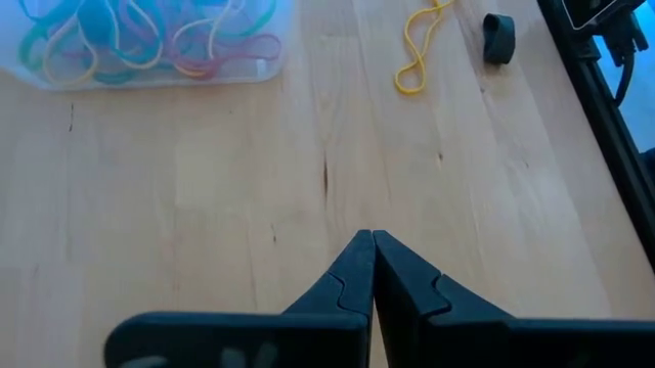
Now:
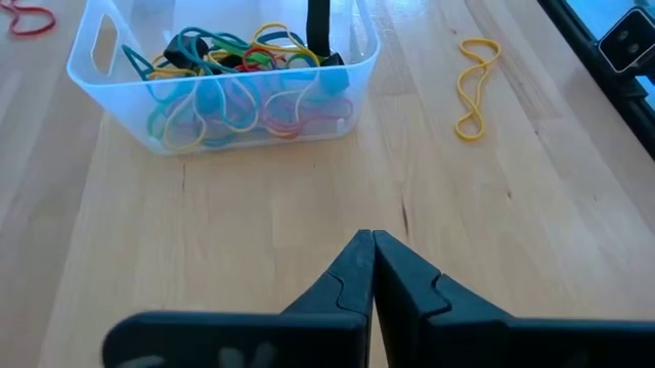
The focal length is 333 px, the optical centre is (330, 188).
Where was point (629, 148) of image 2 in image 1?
[570, 113]
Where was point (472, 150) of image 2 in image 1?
[409, 105]
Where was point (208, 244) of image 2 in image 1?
[98, 198]
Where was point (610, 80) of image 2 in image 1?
[566, 36]
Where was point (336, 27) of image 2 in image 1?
out of view
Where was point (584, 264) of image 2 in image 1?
[503, 231]
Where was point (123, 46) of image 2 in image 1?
out of view
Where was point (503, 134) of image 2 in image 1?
[445, 89]
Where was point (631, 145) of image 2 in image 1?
[573, 110]
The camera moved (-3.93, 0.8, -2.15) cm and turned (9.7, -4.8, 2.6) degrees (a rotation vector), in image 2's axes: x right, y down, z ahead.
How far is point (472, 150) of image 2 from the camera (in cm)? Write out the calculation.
Match in image 1: (409, 105)
Lens distortion: small
With the camera's turn undone = (409, 105) rotated by (-9.7, 4.8, -2.6) degrees = (434, 158)
Shift in x = 434 − 472 = -38 px
Pixels from centre = 434 − 330 = 104 px
Depth = (focal length × move right − pixels from centre × move ahead) / shift = (333 × (-3.93) − 104 × (-2.15)) / (-38) = (-1308.69 − (-223.6)) / (-38) = -1085.09 / (-38) = 28.6 cm
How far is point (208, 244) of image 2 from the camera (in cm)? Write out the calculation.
Match in image 1: (98, 198)
Lens distortion: small
With the camera's turn undone = (98, 198) rotated by (-9.7, 4.8, -2.6) degrees = (135, 263)
Shift in x = 135 − 208 = -73 px
Pixels from centre = 135 − 330 = -195 px
Depth = (focal length × move right − pixels from centre × move ahead) / shift = (333 × (-3.93) − (-195) × (-2.15)) / (-73) = (-1308.69 − 419.25) / (-73) = -1727.94 / (-73) = 23.7 cm
